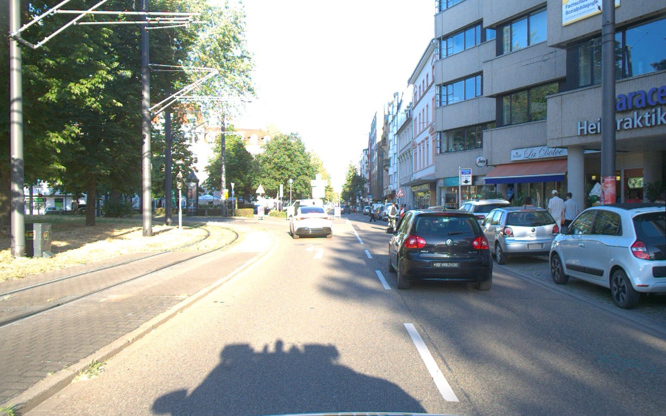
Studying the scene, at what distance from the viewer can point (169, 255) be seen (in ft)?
55.2

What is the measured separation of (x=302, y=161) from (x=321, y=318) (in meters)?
61.7

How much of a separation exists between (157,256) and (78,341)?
10.9 meters

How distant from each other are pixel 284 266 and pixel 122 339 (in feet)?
26.3

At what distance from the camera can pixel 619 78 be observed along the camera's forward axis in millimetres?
20489

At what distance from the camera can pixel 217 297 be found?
9.50m

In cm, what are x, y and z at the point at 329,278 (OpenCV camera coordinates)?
(-19, 151, 1198)

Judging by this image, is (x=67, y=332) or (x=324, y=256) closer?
(x=67, y=332)

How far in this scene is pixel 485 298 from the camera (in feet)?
31.5

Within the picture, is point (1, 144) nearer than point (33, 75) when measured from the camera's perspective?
No

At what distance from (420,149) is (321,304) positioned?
53531mm

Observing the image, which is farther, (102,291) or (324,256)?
(324,256)

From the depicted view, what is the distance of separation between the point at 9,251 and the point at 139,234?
8.89 metres

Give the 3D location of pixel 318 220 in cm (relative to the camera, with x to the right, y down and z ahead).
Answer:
(-91, 67, 2524)

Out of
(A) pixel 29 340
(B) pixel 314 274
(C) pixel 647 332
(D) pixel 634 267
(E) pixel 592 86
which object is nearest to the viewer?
(A) pixel 29 340

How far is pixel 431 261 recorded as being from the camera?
31.5ft

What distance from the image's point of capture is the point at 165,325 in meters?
7.34

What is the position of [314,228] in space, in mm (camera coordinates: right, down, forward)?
(-1083, 1048, 25171)

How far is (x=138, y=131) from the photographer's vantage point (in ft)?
89.7

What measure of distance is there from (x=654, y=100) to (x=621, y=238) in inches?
467

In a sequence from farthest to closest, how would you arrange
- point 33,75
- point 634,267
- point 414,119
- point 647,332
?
point 414,119, point 33,75, point 634,267, point 647,332

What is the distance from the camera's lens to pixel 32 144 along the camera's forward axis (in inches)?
669

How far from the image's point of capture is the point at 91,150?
2359cm
